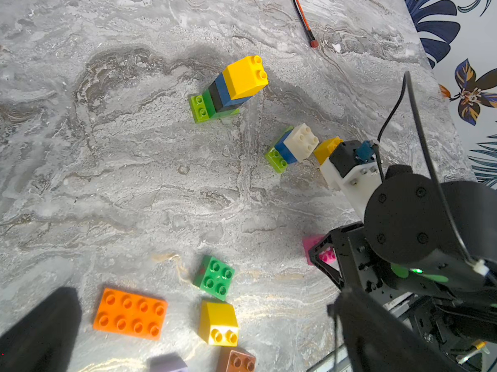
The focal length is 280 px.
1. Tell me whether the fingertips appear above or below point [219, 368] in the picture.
Above
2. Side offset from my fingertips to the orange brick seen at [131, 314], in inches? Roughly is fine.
3 left
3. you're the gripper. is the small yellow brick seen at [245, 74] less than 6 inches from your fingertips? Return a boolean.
False
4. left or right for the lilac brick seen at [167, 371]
left
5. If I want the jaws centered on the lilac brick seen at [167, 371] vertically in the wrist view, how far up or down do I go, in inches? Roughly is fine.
8 down
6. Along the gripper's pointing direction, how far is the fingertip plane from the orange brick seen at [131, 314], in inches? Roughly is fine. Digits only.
4
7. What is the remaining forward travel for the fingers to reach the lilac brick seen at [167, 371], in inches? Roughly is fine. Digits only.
3
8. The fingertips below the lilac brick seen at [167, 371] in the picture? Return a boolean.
False
